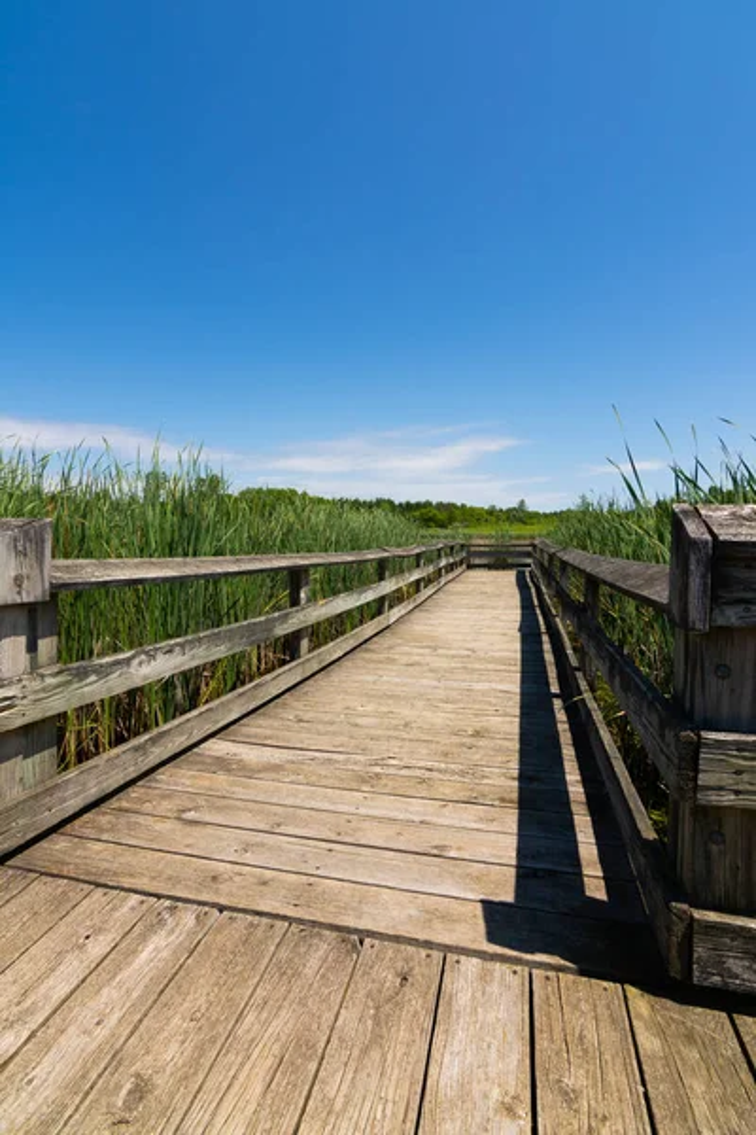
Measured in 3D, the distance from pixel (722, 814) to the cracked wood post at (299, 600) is 3.15 meters.
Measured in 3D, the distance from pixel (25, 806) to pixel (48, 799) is 0.10 meters.
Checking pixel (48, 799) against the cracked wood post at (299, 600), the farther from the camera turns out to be the cracked wood post at (299, 600).
